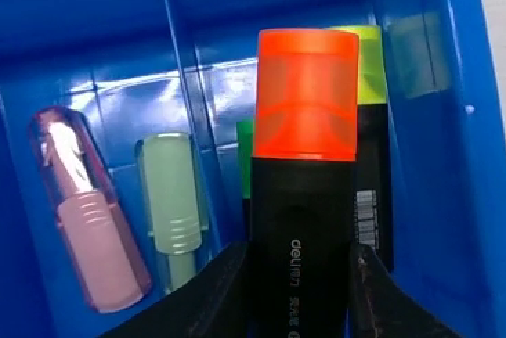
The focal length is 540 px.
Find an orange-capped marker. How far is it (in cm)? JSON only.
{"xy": [300, 202], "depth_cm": 13.8}
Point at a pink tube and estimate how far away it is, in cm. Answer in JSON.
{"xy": [89, 223], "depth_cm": 21.5}
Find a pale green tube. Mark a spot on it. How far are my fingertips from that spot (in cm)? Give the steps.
Where the fingertips would meet: pixel (300, 255), depth: about 14.9 cm
Pale green tube: pixel (172, 209), depth: about 21.8 cm
Ahead = object depth - fingertip depth = 21.8 - 14.9 = 6.9 cm
Right of the fingertips: about -5.4 cm
Down from the fingertips: about -1.0 cm
Straight-line distance = sqrt(ahead^2 + right^2 + down^2) = sqrt(6.9^2 + (-5.4)^2 + (-1.0)^2) = 8.8 cm
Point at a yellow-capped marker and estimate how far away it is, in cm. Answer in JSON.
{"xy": [369, 78], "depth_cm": 22.0}
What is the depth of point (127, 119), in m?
0.228
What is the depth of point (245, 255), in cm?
13.3
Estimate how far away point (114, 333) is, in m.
0.086
